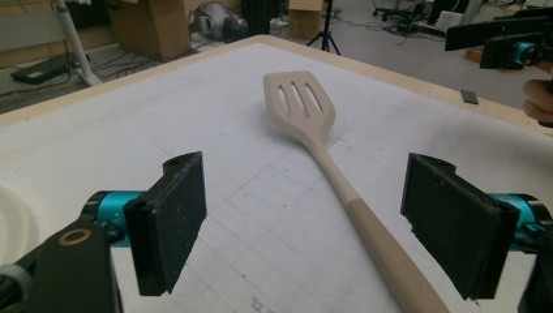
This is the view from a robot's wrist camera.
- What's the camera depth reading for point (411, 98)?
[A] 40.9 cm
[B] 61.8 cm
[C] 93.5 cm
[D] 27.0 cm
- A
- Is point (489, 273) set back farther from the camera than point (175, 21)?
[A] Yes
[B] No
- B
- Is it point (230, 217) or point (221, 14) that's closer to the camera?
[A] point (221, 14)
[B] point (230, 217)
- B
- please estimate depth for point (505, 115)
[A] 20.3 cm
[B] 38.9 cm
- B
